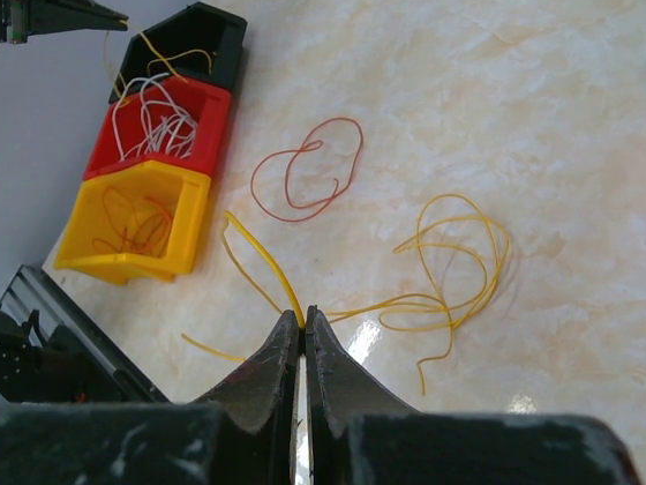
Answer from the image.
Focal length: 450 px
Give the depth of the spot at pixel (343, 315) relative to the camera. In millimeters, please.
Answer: 393 mm
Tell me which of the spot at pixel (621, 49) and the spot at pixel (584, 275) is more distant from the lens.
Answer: The spot at pixel (621, 49)
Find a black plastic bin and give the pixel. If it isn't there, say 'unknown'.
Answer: (183, 40)
